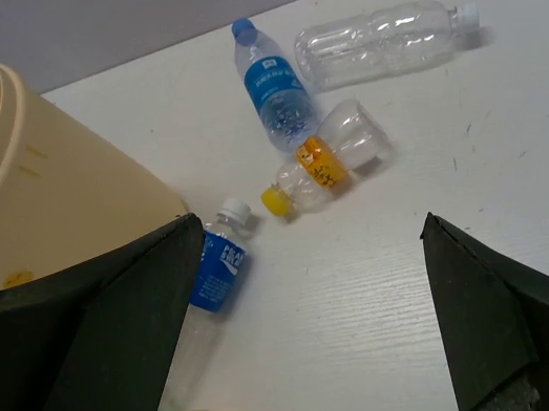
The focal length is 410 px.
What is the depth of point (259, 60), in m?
0.490
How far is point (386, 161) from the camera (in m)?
0.445
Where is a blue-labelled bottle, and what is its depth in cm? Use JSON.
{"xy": [279, 96], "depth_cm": 45.9}
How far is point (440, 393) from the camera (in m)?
0.334
